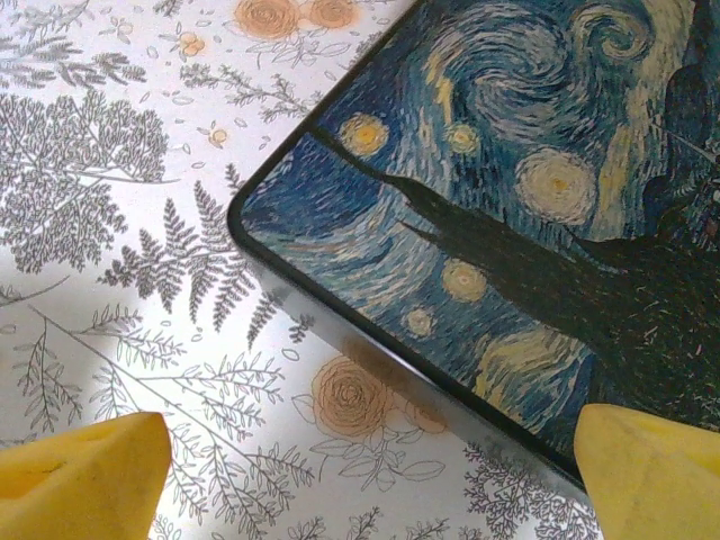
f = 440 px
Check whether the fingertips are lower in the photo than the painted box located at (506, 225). Yes.
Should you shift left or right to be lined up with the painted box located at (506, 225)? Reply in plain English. To grasp the painted box located at (506, 225), the jaws have to slide right.
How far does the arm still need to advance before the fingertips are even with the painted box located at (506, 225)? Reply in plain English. Ignoring sideways offset, the painted box located at (506, 225) is ahead of the fingertips along the tool axis by 77mm.
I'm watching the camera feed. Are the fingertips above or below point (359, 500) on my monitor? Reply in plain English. In the shot, the fingertips are above point (359, 500).
